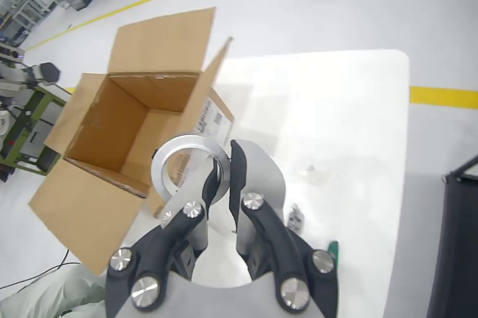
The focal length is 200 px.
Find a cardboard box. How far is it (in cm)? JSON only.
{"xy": [154, 94], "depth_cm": 49.4}
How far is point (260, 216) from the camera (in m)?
0.078
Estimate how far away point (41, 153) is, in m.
1.621
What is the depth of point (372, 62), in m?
0.393
